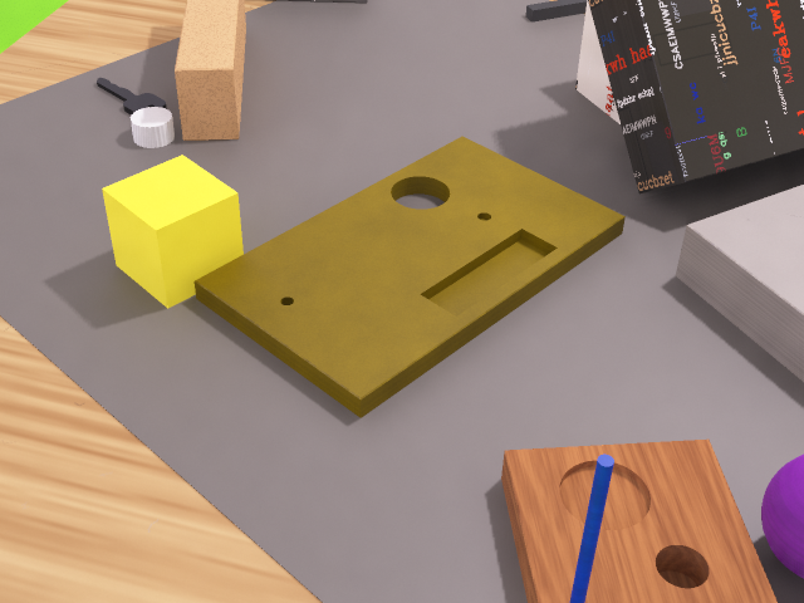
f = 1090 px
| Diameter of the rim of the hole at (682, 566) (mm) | 17 millimeters |
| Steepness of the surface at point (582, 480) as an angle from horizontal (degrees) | 0° |
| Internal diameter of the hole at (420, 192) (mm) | 28 millimeters |
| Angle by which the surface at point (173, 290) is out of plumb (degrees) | 0° |
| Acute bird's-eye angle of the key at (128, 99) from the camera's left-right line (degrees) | 43° |
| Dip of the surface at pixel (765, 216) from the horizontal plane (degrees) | 0° |
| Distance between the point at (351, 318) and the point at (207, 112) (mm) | 171 millimeters |
